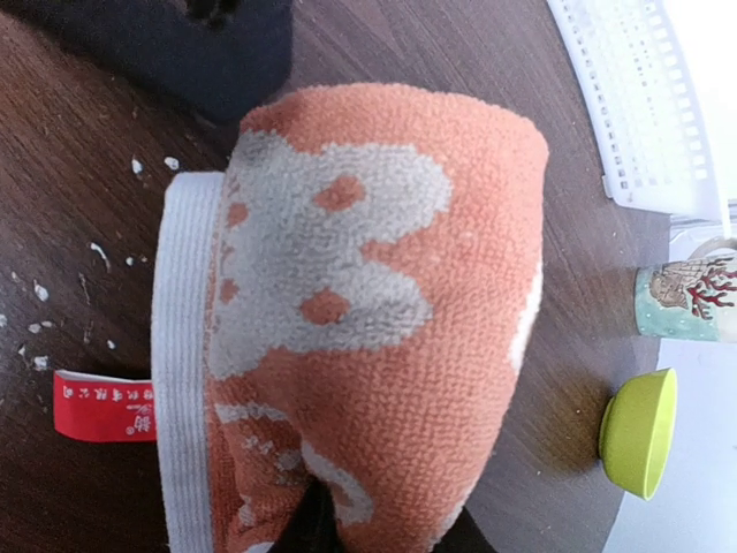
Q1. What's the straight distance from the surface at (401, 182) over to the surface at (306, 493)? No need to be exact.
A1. About 7 cm.

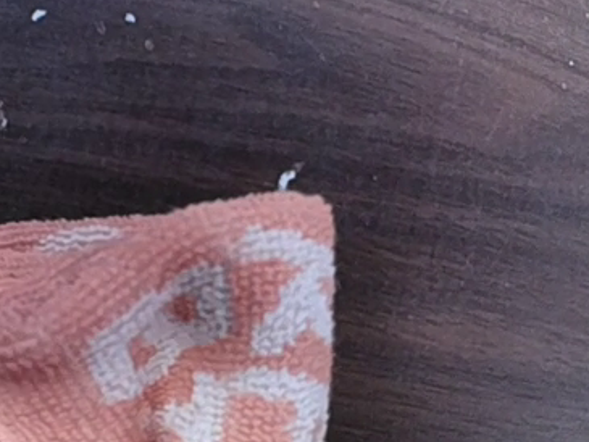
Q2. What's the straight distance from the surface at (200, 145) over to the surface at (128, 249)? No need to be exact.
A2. About 4 cm.

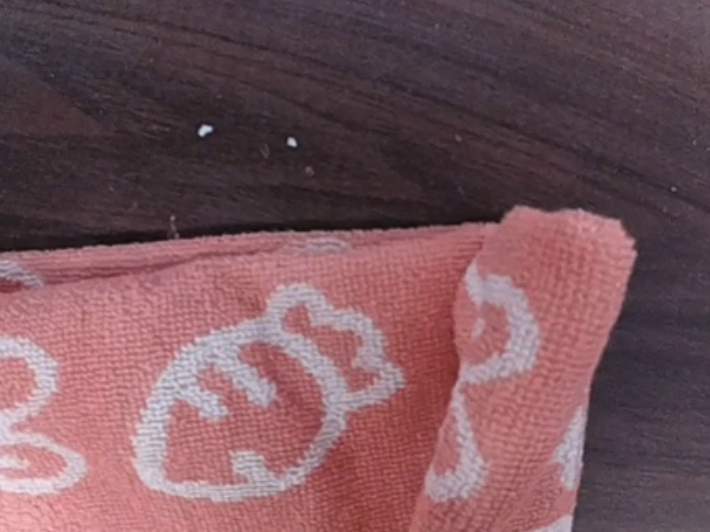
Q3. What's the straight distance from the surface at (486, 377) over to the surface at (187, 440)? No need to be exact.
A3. About 6 cm.

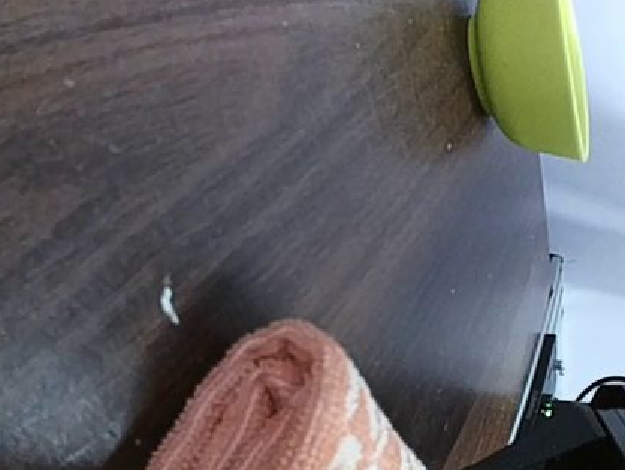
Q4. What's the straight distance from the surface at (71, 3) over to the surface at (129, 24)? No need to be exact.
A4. About 1 cm.

